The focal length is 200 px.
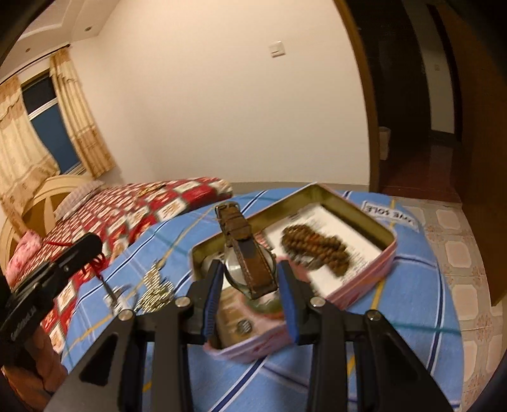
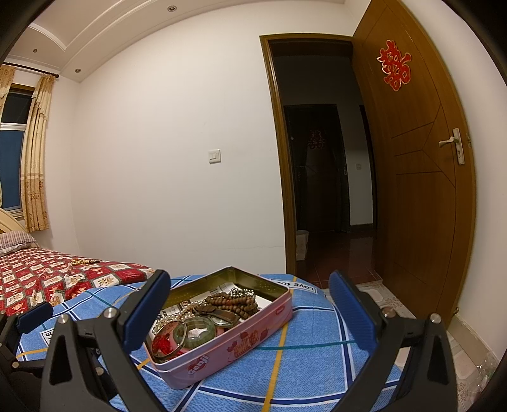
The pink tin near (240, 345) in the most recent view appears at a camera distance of 18.9 centimeters.
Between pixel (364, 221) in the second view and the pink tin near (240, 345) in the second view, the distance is 317.8 centimeters.
